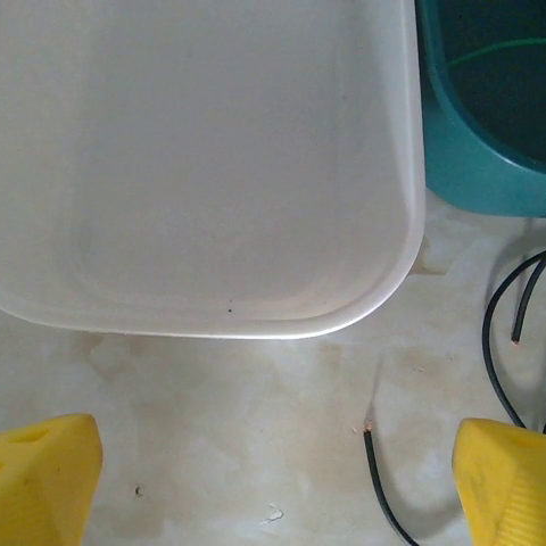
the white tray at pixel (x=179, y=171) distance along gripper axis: 14.9 cm
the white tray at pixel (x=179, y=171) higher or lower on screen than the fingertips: higher
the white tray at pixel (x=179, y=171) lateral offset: left: 4.8 cm
